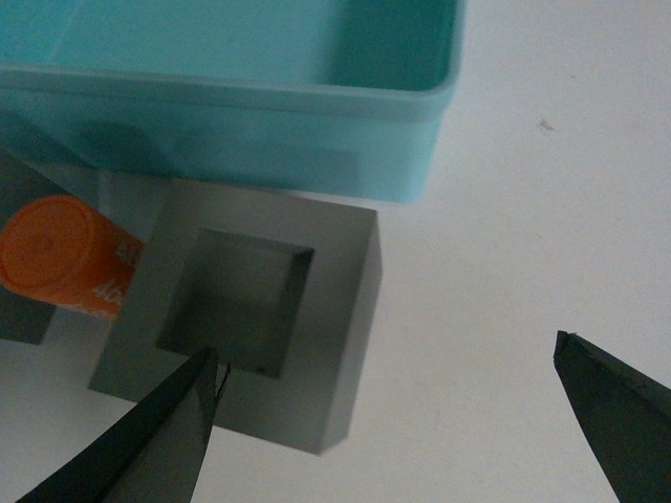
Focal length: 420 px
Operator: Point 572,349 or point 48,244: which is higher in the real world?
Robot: point 572,349
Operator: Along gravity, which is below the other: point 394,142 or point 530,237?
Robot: point 530,237
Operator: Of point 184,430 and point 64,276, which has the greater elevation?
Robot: point 184,430
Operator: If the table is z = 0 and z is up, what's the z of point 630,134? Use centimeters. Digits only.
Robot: 0.0
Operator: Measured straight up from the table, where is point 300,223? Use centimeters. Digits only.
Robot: 8.4
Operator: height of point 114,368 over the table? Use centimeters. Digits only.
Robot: 8.2
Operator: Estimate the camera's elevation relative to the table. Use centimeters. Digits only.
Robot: 23.3
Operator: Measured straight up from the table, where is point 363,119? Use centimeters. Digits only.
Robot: 9.0
